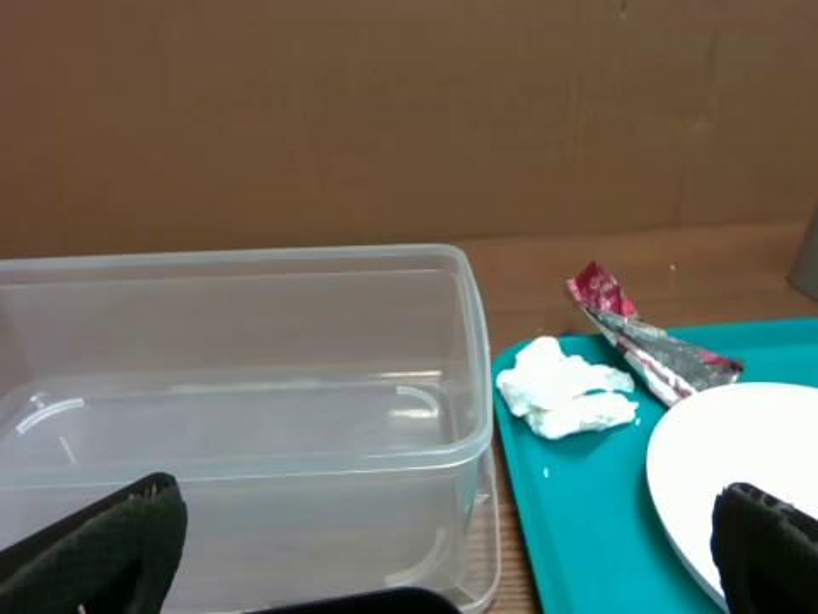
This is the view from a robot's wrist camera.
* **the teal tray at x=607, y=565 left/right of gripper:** Right
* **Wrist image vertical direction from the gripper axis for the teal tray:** Down
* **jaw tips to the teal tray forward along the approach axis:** 11.5 cm
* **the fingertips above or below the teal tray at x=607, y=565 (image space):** Above
